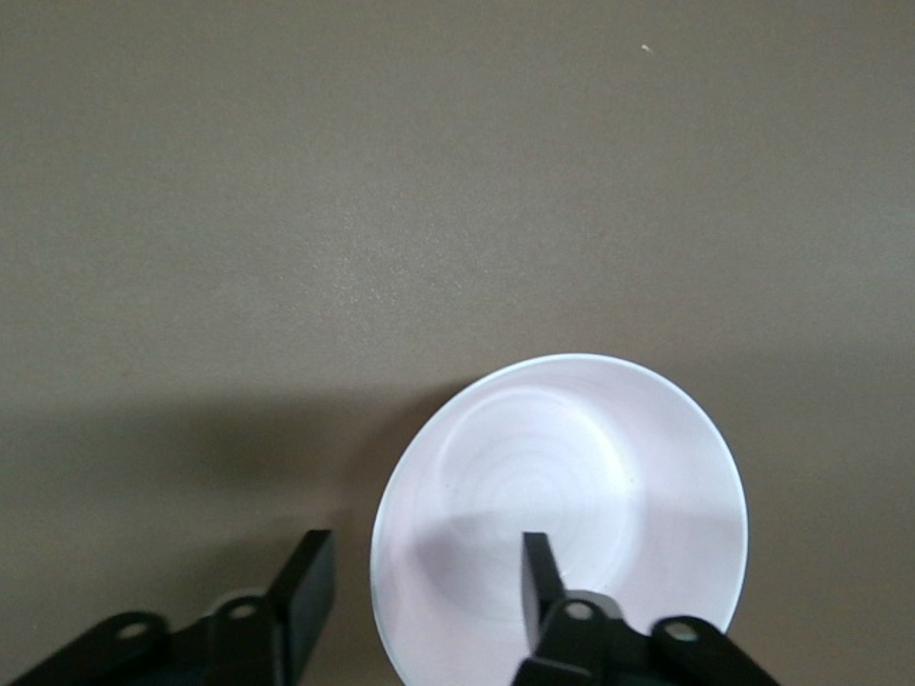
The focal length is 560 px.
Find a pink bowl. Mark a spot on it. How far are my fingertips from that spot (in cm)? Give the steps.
Where the fingertips would meet: pixel (427, 558), depth ≈ 16.4 cm
Pink bowl: pixel (572, 470), depth ≈ 20.2 cm
Ahead = object depth - fingertip depth = 20.2 - 16.4 = 3.8 cm
Right of the fingertips ≈ 5.1 cm
Down from the fingertips ≈ -1.8 cm
Total distance = √(ahead² + right² + down²) = √(3.8² + 5.1² + (-1.8)²) = 6.6 cm
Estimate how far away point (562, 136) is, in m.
0.202
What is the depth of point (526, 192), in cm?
20.0
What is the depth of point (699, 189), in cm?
21.5
